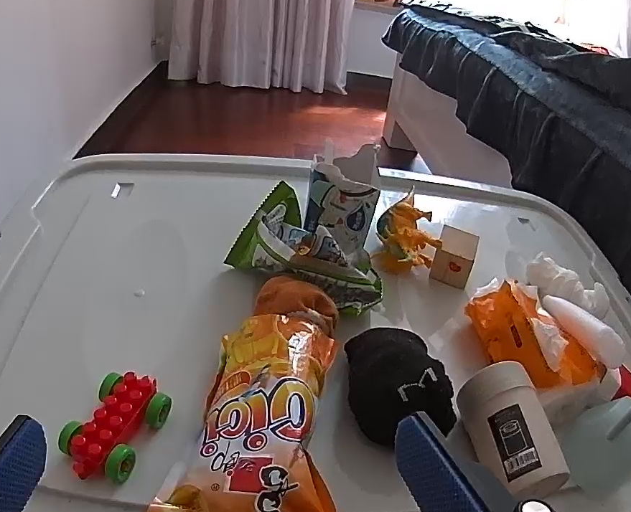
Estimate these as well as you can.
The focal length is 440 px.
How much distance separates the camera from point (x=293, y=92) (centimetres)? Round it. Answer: 192 centimetres
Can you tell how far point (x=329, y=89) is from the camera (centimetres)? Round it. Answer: 196 centimetres
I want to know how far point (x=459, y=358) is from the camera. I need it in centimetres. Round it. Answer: 30 centimetres
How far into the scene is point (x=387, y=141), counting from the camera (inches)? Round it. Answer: 60 inches
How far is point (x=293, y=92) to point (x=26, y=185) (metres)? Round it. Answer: 1.38 metres
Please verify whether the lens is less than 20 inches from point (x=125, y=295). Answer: Yes
